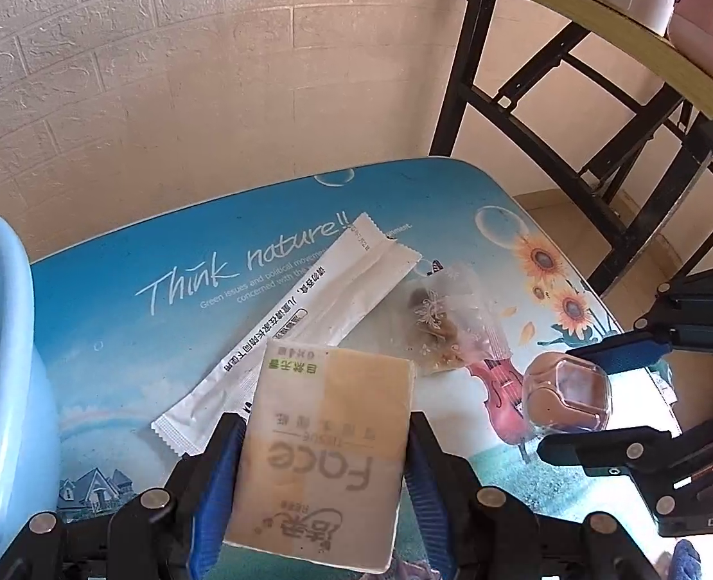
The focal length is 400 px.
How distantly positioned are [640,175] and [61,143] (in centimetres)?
164.2

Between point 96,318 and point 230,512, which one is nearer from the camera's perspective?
point 230,512

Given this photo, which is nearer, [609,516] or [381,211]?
[609,516]

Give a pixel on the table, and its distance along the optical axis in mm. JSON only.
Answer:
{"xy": [132, 348], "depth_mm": 202}

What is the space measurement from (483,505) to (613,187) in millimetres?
1408

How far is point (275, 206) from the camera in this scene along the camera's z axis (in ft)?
0.943

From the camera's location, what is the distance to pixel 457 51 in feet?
1.770

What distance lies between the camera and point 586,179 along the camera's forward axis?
1.448ft

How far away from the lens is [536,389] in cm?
15.6

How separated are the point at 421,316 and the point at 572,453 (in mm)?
120

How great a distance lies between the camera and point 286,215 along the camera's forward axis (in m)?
0.282

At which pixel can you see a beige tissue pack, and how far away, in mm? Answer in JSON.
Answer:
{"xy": [327, 451], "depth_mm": 99}

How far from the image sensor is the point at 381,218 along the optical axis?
29.0 cm

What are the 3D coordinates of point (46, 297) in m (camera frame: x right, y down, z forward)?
(-0.216, 0.001, 0.215)

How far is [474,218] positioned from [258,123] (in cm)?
45.9

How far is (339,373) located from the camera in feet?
0.367

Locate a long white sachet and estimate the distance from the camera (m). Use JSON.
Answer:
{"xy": [299, 329], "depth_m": 0.209}

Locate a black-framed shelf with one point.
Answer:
[549,78]

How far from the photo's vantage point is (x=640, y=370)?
0.231 m

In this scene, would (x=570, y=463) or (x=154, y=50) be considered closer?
(x=570, y=463)

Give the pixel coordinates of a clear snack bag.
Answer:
(440, 323)

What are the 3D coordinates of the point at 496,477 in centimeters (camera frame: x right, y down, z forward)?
(7.5, 9.5, 18.0)
